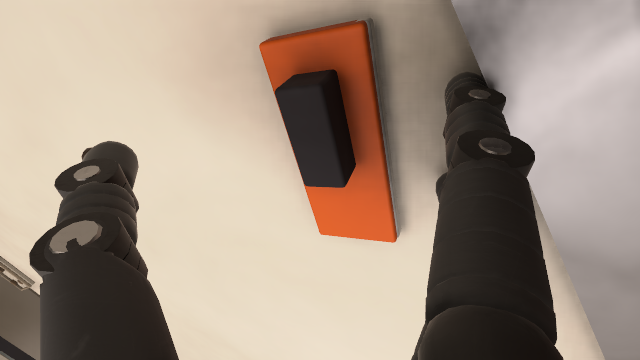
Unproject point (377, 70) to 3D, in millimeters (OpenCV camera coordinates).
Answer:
(24, -47, 133)

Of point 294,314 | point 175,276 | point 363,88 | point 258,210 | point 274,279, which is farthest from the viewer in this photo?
point 175,276

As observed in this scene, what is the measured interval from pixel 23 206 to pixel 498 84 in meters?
0.560

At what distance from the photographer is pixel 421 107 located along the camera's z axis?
0.463 ft

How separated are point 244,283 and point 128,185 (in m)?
0.221

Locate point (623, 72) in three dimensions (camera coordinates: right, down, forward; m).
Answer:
(0.089, -0.032, 0.092)

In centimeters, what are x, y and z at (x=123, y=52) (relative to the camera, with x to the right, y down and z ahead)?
(-11.9, -7.7, 18.8)

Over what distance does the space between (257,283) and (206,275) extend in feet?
0.227

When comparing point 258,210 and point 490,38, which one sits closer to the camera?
point 490,38

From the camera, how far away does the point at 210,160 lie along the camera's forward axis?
218 millimetres

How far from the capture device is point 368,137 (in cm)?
14.7

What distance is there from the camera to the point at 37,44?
8.38 inches

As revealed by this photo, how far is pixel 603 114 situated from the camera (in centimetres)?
10.0

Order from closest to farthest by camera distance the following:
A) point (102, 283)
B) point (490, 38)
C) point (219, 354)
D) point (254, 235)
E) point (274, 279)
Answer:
point (102, 283) → point (490, 38) → point (254, 235) → point (274, 279) → point (219, 354)

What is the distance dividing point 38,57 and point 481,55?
0.926ft

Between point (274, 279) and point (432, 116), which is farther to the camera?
point (274, 279)

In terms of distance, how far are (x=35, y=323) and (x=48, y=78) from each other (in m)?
1.226

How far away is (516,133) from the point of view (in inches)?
4.44

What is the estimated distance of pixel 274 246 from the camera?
253 millimetres

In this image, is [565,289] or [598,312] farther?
[565,289]

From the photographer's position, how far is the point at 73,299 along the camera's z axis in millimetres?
68

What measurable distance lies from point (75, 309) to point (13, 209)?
1.764 ft

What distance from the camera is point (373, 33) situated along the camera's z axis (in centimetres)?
12.6
